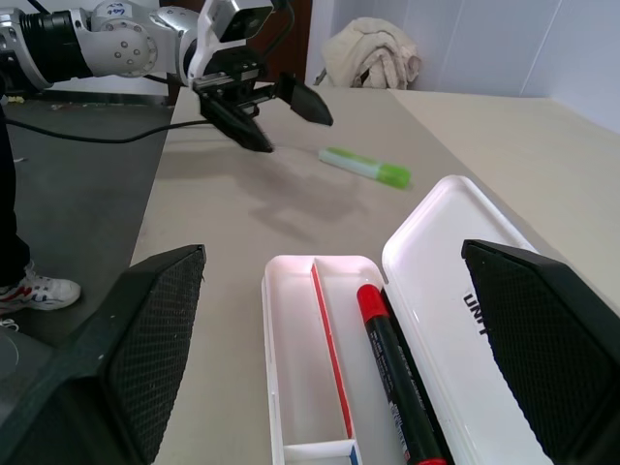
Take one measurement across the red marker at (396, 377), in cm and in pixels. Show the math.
Real size ~ 1.7 cm
Opposite edges: (383, 383), (410, 372)
Apparent size = sqrt((410 - 383)**2 + (383 - 372)**2) = 29 px
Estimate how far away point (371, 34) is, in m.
1.153
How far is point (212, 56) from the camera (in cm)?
32.3
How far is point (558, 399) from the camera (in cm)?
6.6
